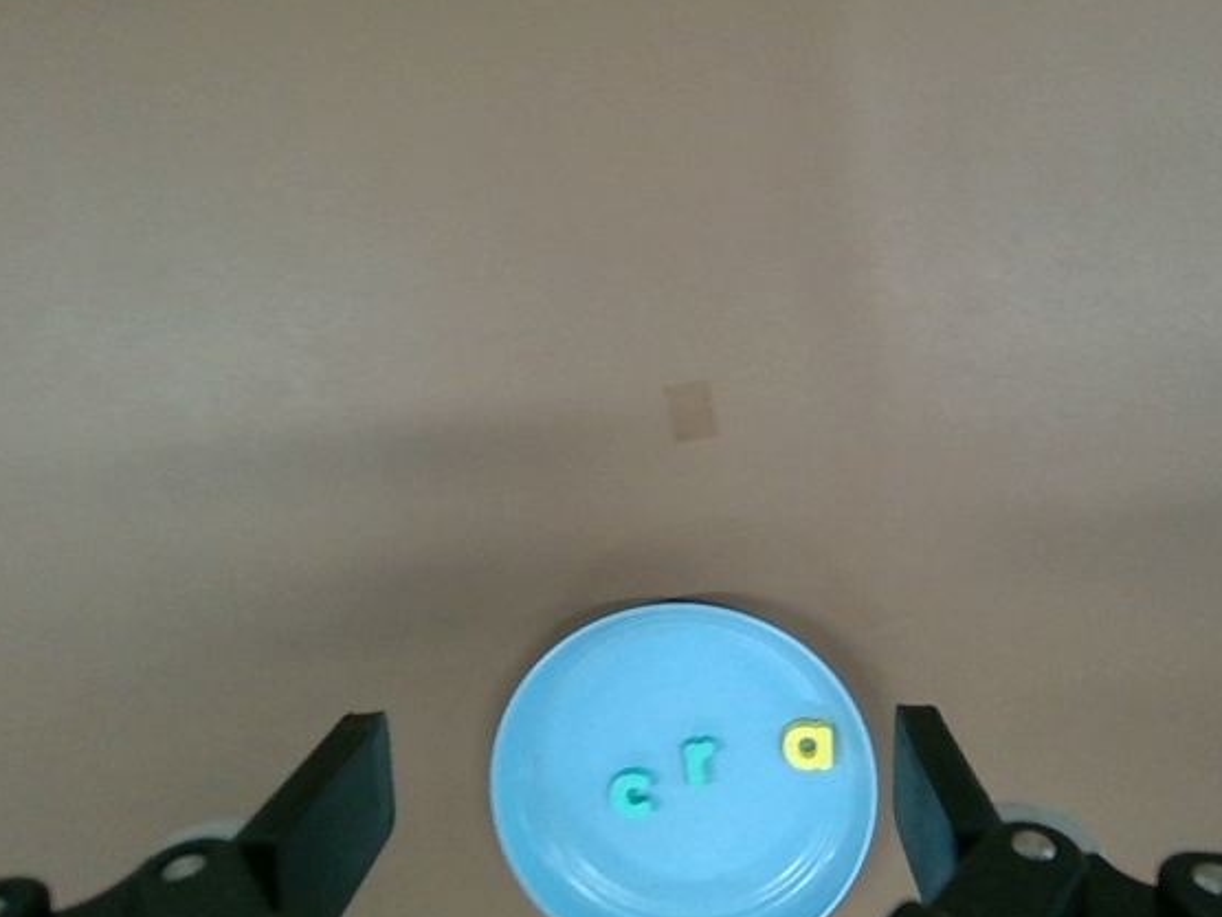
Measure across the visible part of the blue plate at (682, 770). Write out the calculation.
Physical span ≈ 19.6 cm
Edge pixels: (493, 764), (873, 764)
Span in pixels = 873 - 493 = 380 px
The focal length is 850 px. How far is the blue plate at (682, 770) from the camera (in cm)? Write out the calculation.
Distance from the camera = focal length * physical span / span in pixels = 850 * 19.6 / 380 = 43.8 cm
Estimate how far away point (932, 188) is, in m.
0.430
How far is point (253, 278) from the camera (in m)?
0.452
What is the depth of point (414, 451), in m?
0.455
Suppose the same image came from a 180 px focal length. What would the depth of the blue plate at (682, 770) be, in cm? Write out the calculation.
Distance from the camera = focal length * physical span / span in pixels = 180 * 19.6 / 380 = 9.3 cm
